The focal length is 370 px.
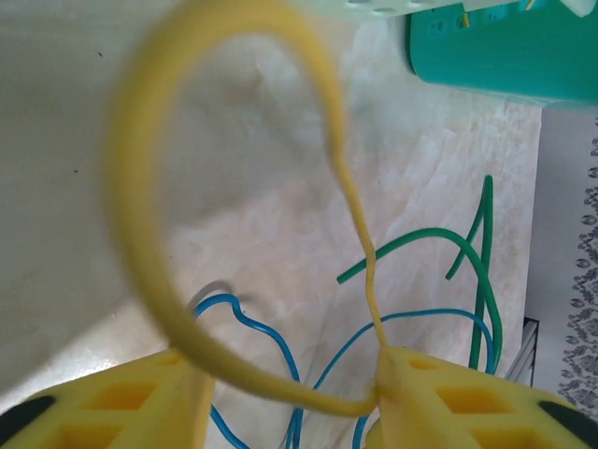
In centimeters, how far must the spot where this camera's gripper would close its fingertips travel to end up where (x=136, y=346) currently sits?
5.1

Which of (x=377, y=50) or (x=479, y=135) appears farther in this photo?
(x=479, y=135)

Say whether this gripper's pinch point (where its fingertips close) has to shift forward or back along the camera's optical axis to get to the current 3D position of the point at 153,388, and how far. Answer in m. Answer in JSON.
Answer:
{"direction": "back", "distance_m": 0.023}

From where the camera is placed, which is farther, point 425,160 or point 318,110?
point 425,160

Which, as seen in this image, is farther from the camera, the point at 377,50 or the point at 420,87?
the point at 420,87

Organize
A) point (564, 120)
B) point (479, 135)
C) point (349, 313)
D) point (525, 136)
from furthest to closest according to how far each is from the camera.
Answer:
point (564, 120), point (525, 136), point (479, 135), point (349, 313)

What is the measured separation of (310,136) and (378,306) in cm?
10.8

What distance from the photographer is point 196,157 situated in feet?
0.378

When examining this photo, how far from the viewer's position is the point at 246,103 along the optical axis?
125mm

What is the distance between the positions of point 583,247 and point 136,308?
544 mm

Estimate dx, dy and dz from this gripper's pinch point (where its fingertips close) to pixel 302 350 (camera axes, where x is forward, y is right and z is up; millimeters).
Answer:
(72, 3, -21)

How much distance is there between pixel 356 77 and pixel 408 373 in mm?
132

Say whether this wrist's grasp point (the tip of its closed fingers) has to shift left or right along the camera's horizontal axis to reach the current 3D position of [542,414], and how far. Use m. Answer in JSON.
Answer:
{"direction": "right", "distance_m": 0.041}

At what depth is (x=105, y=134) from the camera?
0.096 meters

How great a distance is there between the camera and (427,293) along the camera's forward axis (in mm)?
250

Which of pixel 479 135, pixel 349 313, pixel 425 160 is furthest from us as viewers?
pixel 479 135

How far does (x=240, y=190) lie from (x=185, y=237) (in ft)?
0.084

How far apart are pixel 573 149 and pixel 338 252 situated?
424 mm

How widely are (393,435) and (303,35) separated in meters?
0.133

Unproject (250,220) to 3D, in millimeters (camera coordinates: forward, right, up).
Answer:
(134, -15, 3)

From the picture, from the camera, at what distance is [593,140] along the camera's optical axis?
0.421 meters

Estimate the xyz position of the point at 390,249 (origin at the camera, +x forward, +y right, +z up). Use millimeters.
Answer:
(207, 55, -12)

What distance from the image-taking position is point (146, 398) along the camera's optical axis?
0.072 metres

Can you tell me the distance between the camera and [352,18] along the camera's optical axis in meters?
0.147

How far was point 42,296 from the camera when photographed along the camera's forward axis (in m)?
0.091

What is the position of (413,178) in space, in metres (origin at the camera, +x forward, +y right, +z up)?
(0.213, 0.070, 0.029)

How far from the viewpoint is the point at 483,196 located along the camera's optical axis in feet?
0.974
